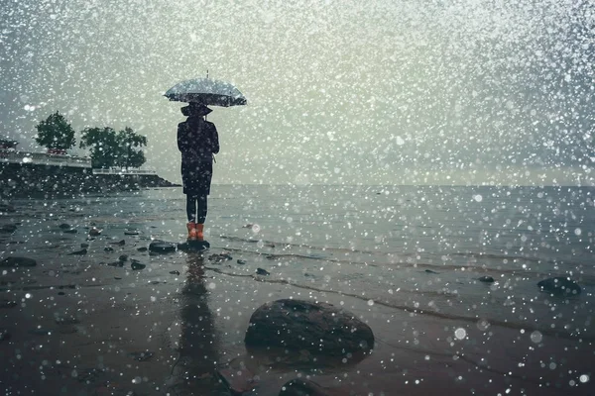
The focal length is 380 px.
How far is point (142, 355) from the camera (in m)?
3.264
